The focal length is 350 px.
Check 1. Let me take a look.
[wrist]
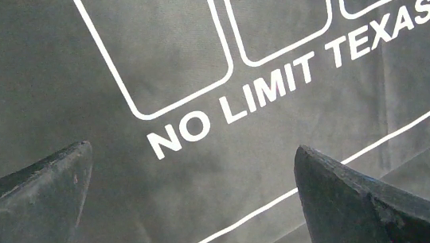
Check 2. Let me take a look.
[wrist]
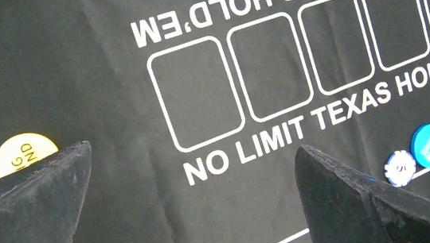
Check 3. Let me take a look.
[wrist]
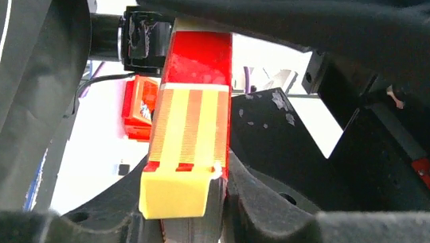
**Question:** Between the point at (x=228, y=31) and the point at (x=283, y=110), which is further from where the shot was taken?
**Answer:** point at (x=283, y=110)

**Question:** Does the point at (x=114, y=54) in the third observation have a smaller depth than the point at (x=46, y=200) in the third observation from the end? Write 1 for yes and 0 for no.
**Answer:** 0

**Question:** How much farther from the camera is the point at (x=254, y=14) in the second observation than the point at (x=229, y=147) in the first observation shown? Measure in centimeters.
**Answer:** 7.3

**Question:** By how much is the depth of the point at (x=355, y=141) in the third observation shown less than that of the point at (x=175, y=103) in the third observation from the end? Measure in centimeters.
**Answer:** 6.6

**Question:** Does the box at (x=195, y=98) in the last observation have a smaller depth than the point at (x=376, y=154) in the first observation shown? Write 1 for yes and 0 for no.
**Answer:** 1

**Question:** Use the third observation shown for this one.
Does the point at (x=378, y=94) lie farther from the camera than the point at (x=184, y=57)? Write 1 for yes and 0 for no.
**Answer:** 1

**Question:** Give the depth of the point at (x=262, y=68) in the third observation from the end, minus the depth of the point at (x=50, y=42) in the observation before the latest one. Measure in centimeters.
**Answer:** -3.9

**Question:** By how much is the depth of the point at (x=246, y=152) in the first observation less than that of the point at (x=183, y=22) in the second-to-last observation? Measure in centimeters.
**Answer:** 4.5

